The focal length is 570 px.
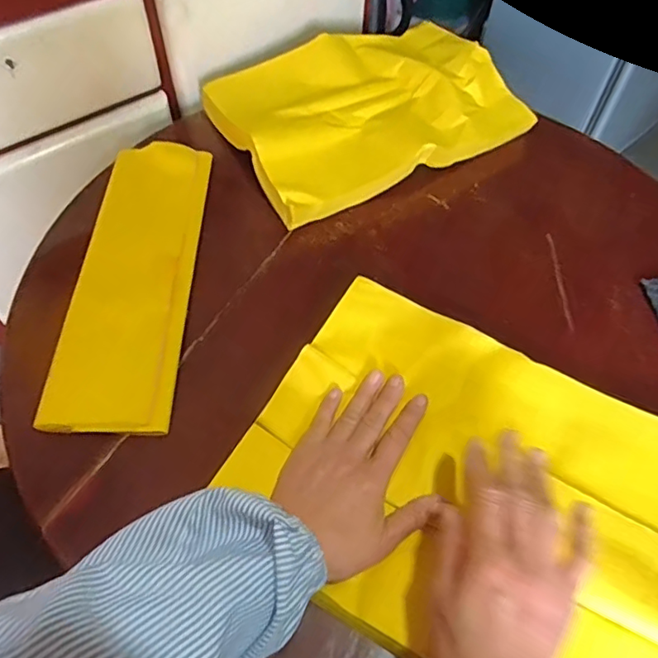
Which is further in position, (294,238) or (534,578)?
(294,238)

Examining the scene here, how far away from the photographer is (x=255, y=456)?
46.7cm

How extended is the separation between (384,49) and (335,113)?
151 mm

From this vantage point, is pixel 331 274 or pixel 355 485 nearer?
pixel 355 485

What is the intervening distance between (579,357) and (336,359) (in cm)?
24.5

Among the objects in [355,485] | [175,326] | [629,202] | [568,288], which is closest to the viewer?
[355,485]

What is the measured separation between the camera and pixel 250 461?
0.46m

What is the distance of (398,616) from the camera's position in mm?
402

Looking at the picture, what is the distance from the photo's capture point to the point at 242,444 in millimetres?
468

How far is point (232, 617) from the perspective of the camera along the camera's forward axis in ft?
1.07

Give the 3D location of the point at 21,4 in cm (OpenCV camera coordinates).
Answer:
(-31.6, -33.4, 58.4)

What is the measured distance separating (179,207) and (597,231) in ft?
1.54

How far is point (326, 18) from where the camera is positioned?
84.9 centimetres

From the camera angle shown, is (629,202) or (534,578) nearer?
(534,578)

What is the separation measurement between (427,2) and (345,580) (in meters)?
1.44

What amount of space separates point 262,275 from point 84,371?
0.650 ft

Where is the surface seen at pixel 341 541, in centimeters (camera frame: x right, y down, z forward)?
(0.9, 15.3, 40.8)

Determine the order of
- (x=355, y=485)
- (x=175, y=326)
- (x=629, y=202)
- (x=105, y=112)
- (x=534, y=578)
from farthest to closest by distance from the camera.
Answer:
(x=105, y=112), (x=629, y=202), (x=175, y=326), (x=355, y=485), (x=534, y=578)

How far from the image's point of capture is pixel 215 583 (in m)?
0.33

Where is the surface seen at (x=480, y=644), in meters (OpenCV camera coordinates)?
(0.089, 0.186, 0.334)

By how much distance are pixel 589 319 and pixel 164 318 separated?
0.43 metres

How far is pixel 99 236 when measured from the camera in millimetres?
603

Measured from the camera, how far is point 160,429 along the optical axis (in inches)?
19.26
